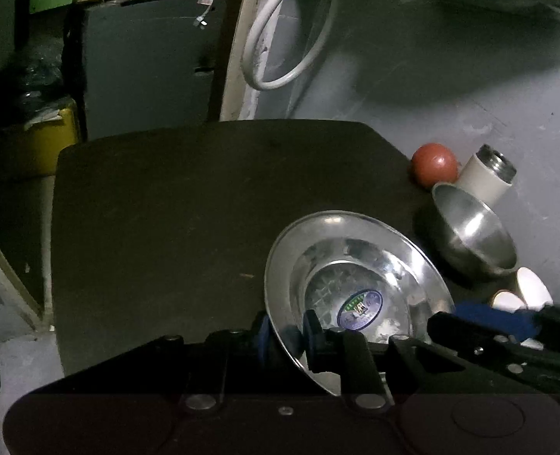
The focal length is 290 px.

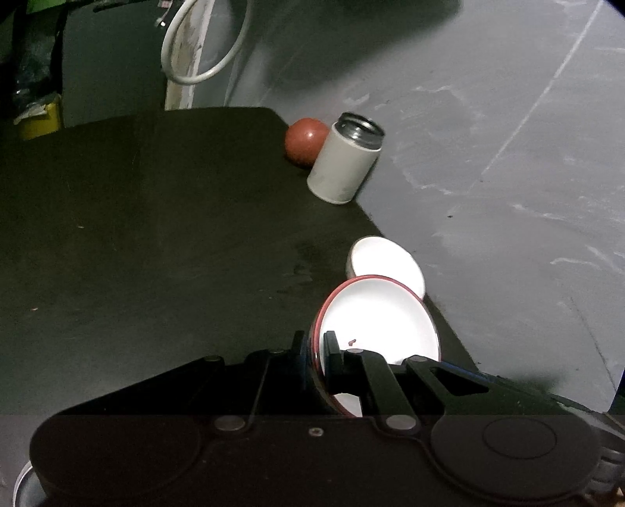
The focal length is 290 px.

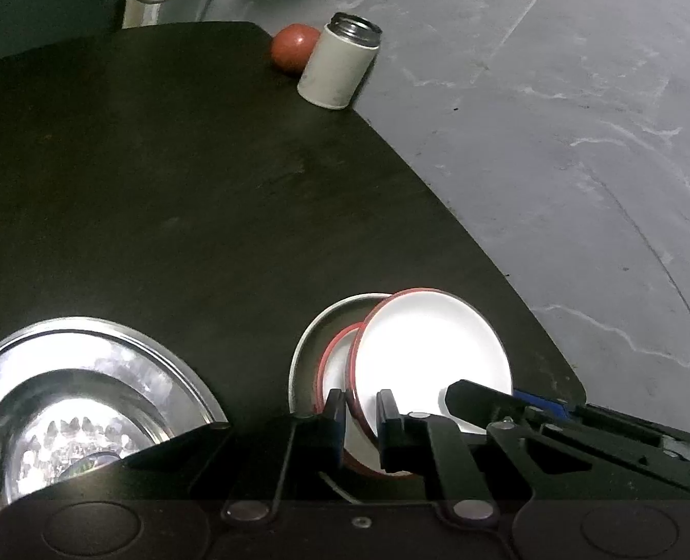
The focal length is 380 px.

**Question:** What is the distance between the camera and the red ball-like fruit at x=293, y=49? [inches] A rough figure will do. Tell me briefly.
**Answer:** Approximately 15 inches.

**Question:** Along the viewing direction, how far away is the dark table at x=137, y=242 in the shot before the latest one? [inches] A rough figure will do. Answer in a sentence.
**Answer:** It's roughly 9 inches from the lens.

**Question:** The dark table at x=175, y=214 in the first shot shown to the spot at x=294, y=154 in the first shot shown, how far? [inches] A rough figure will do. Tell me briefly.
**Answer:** ~7 inches

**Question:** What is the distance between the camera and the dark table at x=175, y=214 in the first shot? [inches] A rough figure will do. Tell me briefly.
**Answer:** 9 inches from the camera.

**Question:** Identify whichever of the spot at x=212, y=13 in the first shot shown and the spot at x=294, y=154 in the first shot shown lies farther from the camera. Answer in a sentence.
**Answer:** The spot at x=212, y=13 in the first shot shown sits farther back.

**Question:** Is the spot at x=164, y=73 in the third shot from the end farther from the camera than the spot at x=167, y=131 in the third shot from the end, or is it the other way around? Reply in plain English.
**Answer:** the spot at x=164, y=73 in the third shot from the end

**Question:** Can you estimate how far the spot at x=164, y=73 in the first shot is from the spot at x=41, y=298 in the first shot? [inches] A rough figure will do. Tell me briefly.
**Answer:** 35 inches or so.

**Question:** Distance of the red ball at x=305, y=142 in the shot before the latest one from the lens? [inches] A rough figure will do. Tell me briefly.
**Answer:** Roughly 14 inches.

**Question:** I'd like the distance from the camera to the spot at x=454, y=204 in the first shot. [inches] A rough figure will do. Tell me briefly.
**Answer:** 12 inches, roughly.

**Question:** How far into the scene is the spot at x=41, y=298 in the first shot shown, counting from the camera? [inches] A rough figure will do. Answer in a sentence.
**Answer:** The camera is 29 inches from the spot at x=41, y=298 in the first shot shown.

